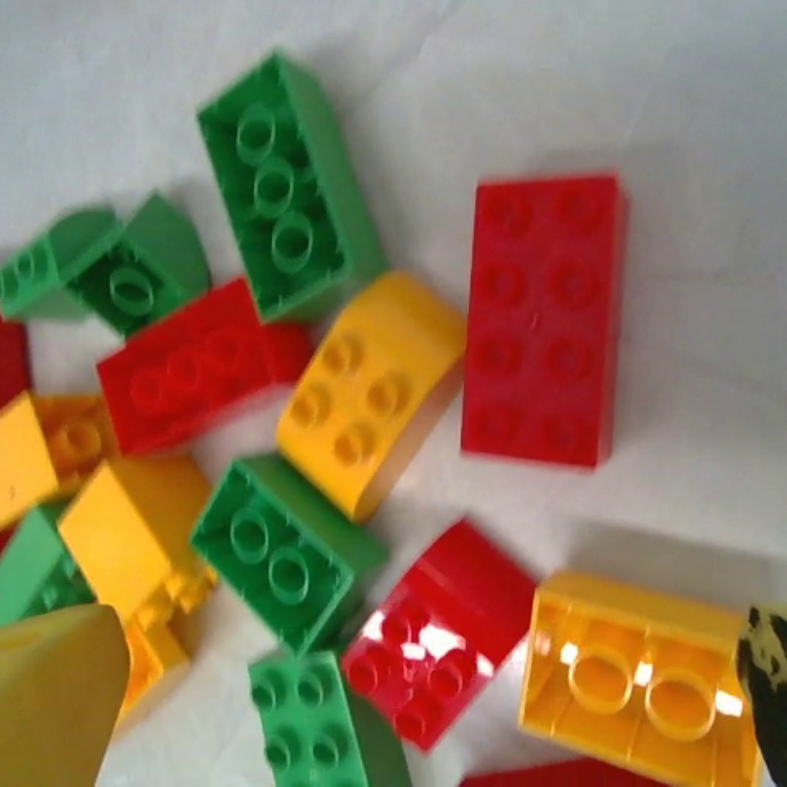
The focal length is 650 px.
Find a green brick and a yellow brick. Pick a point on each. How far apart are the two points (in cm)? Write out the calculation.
Green brick: pixel (284, 550), depth ≈ 17.2 cm
Yellow brick: pixel (641, 673), depth ≈ 13.5 cm
Offset in the image plane ≈ 8.5 cm
Depth offset = 17.2 - 13.5 = 3.7 cm
Distance = √(offset in the image plane² + depth offset²) = √(8.5² + 3.7²) = 9.3 cm
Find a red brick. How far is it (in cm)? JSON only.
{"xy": [445, 630], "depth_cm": 15.7}
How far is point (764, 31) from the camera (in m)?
0.137
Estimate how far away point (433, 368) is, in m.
0.155
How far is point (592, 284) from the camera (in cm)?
13.4
